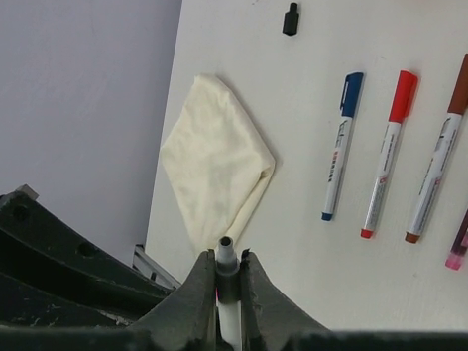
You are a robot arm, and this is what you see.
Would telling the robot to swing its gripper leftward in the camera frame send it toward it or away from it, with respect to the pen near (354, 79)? Away from it.
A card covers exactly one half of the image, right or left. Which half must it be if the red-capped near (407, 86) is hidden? Right.
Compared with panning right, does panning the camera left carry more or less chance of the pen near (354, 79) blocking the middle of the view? Less.
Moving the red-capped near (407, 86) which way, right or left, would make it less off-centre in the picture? Left.
